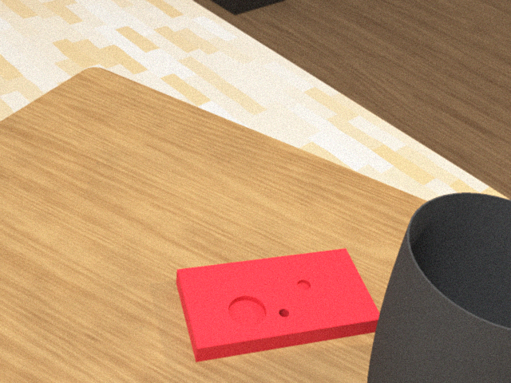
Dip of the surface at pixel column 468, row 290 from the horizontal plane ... 85 deg
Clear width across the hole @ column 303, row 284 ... 1cm
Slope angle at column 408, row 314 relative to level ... 89 deg
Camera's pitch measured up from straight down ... 50 deg
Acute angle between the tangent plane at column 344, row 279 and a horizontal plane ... 0 deg
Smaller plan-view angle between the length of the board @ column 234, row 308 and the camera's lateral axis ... 16 deg
